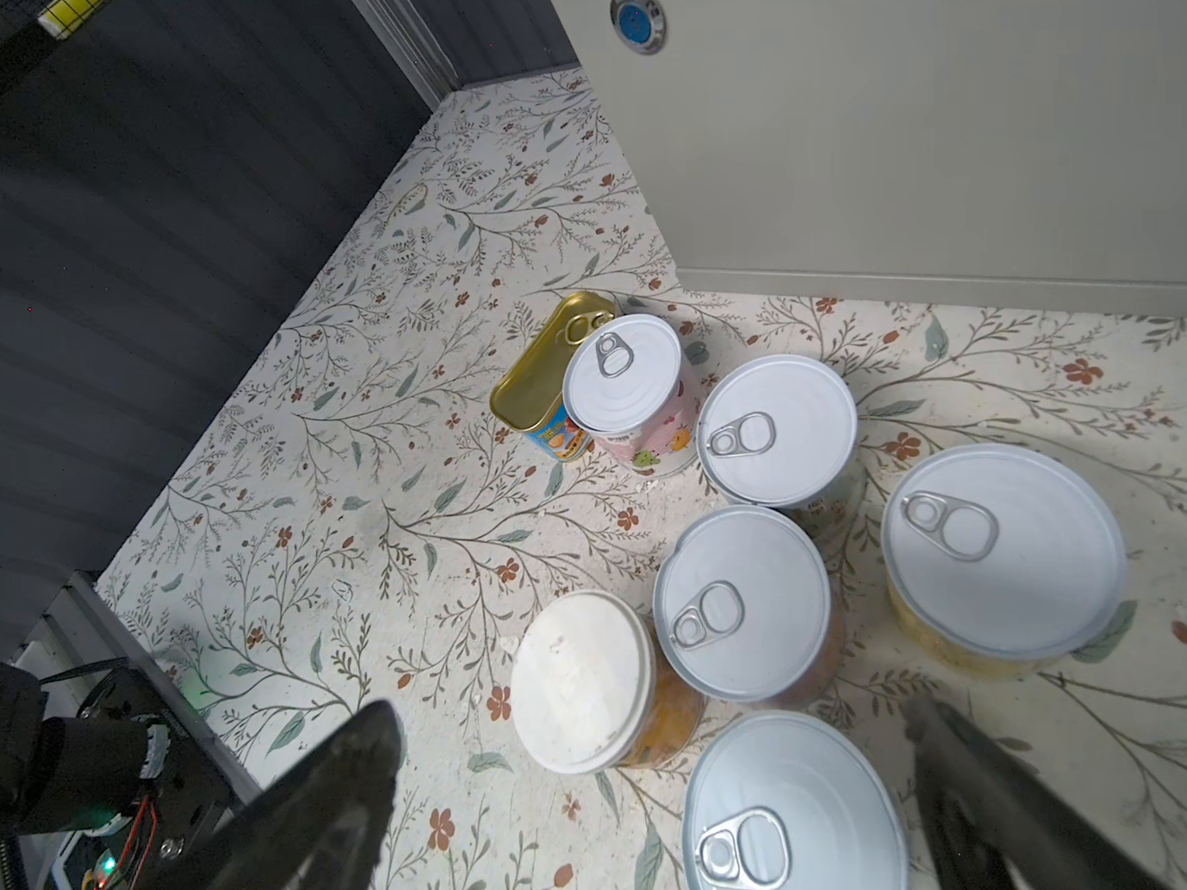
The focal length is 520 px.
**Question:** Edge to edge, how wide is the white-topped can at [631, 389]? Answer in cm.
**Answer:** Approximately 7.1 centimeters.

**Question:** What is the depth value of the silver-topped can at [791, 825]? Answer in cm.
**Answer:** Around 17.7 centimeters.

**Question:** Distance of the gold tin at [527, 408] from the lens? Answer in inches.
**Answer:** 13.2 inches or so.

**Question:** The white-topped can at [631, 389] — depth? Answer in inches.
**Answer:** Maybe 11.5 inches.

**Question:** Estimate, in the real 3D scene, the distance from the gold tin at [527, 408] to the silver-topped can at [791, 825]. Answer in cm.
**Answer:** About 24.7 centimeters, straight-line.

